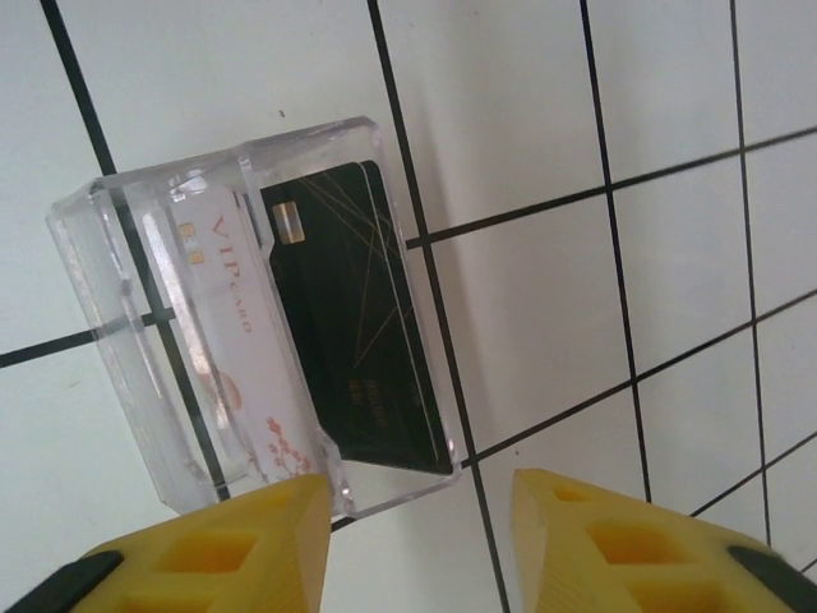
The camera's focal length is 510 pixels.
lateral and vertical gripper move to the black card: left: 15 millimetres, up: 9 millimetres
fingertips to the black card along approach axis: 53 millimetres
